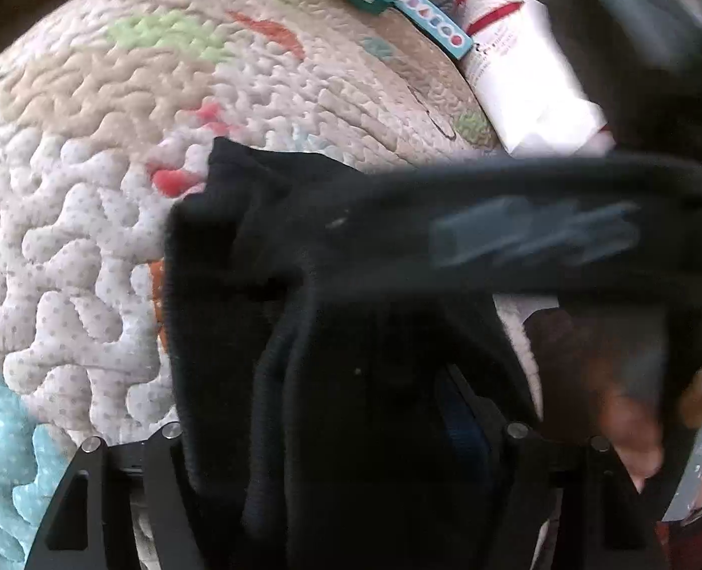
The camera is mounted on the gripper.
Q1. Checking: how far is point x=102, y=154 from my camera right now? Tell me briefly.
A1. Around 8.9 cm.

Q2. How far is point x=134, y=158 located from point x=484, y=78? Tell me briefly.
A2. Estimated: 62.5 cm.

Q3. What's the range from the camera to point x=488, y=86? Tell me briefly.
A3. Roughly 47.2 cm.

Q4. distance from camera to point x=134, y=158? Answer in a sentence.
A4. That's 10.0 cm.

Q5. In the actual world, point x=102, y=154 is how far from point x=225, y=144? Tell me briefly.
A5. Roughly 6.2 cm.

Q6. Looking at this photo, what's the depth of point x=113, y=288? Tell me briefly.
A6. Around 8.4 cm.

